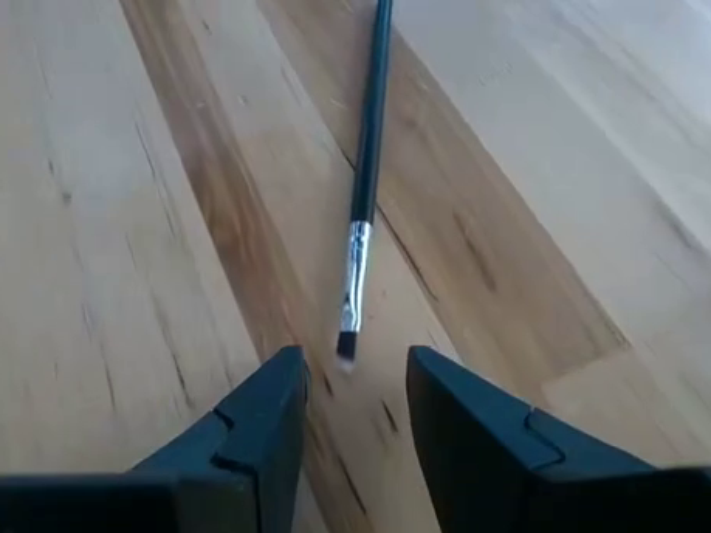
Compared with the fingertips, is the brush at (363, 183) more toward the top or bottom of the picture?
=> top
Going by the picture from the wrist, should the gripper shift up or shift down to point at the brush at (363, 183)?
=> up
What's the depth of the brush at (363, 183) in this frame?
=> 13.6 centimeters
